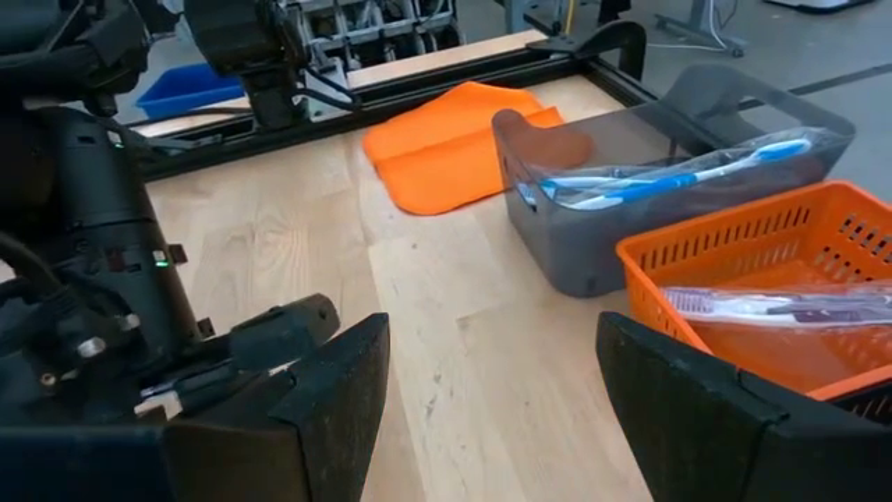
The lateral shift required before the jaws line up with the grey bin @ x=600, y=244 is 7.8 centimetres right.
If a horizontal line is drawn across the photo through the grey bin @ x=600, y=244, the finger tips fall below it.
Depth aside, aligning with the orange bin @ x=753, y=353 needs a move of 15.9 centimetres right and 8.4 centimetres down.
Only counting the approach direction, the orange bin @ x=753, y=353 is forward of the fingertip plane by 11.8 centimetres.
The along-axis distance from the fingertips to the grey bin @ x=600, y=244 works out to 15.3 centimetres.
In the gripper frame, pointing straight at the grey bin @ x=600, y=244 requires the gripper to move down.
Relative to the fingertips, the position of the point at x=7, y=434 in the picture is lower.
